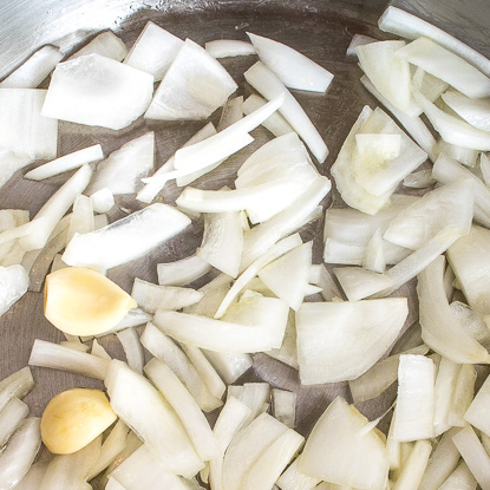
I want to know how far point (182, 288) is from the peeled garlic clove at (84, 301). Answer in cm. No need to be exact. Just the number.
3
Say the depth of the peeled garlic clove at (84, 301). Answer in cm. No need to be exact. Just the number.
27
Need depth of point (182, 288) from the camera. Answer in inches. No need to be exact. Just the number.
11
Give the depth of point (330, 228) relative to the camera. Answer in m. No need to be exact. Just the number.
0.28
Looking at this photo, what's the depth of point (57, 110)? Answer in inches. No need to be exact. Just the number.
11
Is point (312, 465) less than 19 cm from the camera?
No.
